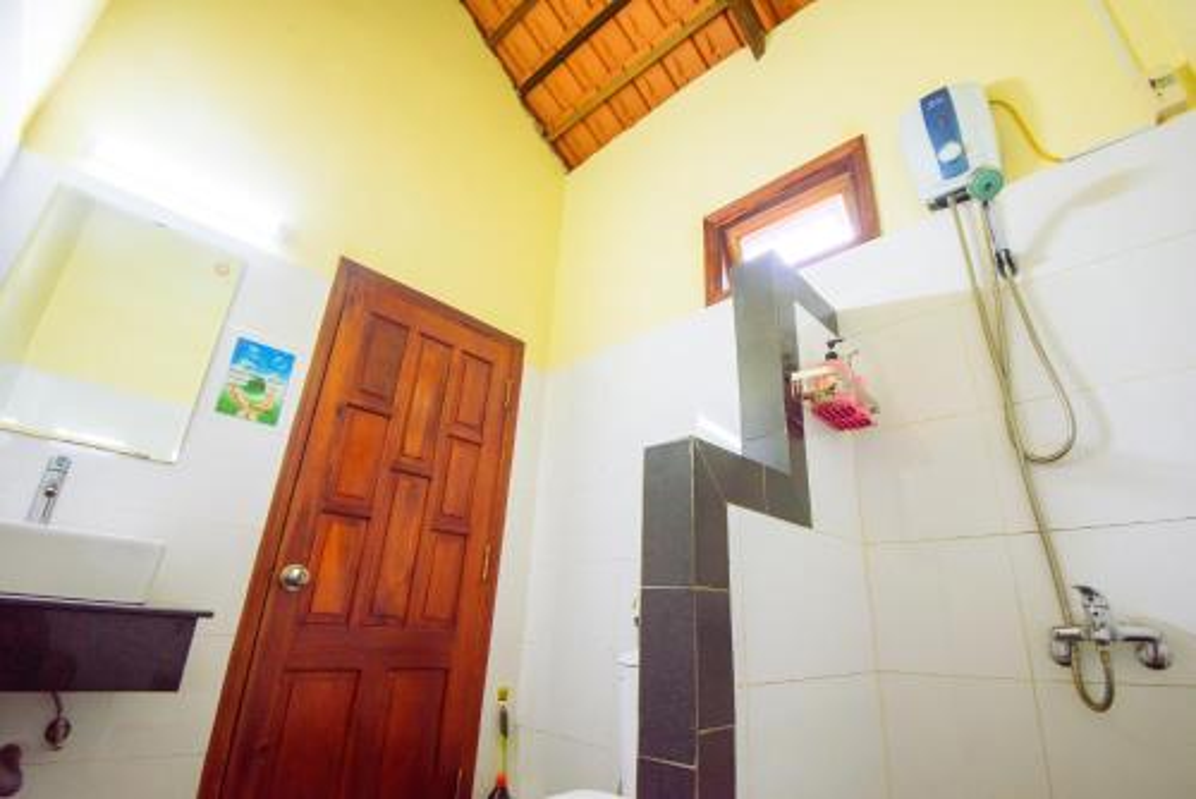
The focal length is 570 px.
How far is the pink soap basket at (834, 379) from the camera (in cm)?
145.8
